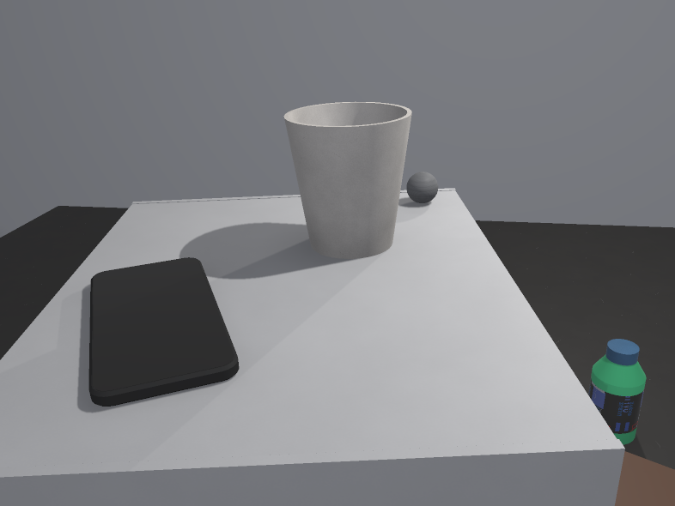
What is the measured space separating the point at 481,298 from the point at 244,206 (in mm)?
246

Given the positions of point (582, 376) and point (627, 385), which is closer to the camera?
point (627, 385)

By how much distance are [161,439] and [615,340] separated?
0.527m

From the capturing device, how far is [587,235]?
46.49 inches

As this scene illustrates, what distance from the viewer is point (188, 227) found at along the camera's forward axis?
49.6 cm

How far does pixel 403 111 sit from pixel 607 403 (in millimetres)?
403

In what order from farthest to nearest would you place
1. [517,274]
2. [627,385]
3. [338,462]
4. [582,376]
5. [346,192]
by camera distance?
[517,274], [582,376], [627,385], [346,192], [338,462]

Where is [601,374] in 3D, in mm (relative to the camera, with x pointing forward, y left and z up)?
(642, -270, -124)

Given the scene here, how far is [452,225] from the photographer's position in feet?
1.570

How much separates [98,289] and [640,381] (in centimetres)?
52.6

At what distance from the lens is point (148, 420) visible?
27.6 centimetres

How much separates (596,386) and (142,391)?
513 millimetres

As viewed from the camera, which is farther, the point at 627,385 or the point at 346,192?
the point at 627,385

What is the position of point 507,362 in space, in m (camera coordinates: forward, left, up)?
(0.307, -0.084, -0.054)

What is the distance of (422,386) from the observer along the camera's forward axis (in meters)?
0.292

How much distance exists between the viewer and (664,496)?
54.7 cm

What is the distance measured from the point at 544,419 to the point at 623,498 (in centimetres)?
35.2

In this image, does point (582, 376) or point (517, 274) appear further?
point (517, 274)

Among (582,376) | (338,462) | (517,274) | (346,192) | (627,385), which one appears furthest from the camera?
(517,274)

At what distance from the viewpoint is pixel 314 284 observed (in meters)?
0.394

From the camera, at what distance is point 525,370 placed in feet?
0.987

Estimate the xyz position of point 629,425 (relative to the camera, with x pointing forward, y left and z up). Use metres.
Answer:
(0.648, -0.302, -0.179)

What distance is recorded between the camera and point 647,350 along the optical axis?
2.682ft
